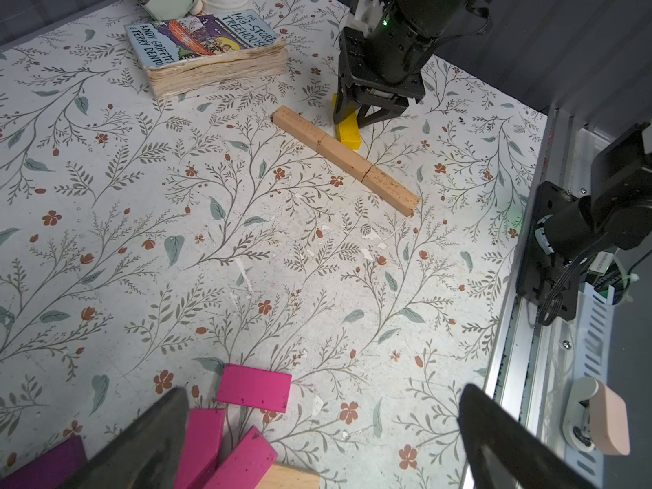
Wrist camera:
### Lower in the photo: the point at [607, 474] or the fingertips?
The point at [607, 474].

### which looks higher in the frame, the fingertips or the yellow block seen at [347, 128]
The yellow block seen at [347, 128].

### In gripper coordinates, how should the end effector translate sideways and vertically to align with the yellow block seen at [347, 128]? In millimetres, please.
Right 36 millimetres, then up 48 millimetres.

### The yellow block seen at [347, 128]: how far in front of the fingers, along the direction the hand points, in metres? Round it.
About 0.35 metres.

